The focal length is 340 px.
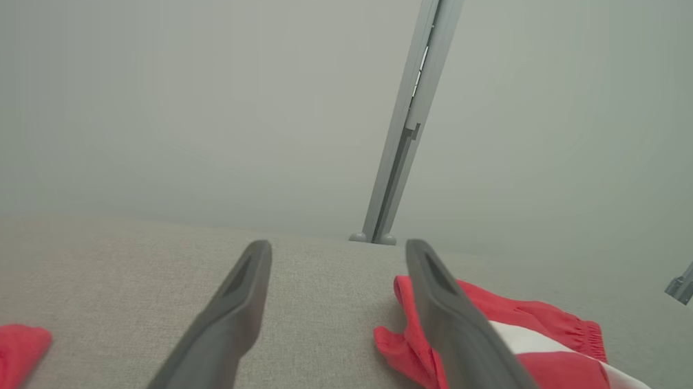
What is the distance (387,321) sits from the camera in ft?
0.987

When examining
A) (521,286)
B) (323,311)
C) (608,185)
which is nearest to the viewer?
(323,311)

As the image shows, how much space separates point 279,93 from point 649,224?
3.263 ft

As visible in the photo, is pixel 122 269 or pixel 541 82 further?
pixel 541 82

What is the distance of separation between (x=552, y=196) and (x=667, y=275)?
1.780 feet

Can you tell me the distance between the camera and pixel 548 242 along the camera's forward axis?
0.848 m

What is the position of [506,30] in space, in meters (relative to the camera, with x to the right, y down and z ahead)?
(0.302, -0.308, 0.655)

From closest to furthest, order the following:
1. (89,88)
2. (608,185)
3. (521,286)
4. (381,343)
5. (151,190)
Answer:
(381,343) < (521,286) < (89,88) < (151,190) < (608,185)

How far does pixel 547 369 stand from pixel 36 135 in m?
0.800

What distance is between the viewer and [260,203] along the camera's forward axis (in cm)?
69.4

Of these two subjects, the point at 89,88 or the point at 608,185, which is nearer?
the point at 89,88

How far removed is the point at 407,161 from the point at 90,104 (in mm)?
592

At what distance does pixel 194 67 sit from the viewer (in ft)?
1.931

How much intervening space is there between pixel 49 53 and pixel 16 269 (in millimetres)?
441

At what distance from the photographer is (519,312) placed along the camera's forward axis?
295 mm

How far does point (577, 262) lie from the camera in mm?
888

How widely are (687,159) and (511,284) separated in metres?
0.760

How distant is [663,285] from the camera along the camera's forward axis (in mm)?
964

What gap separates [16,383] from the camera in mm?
176

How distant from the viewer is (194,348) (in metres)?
0.065

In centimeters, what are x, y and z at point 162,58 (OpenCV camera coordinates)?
(-30.5, -22.7, 57.4)

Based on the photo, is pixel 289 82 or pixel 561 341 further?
pixel 289 82

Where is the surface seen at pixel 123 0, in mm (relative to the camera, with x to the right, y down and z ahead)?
(-347, -303, 537)
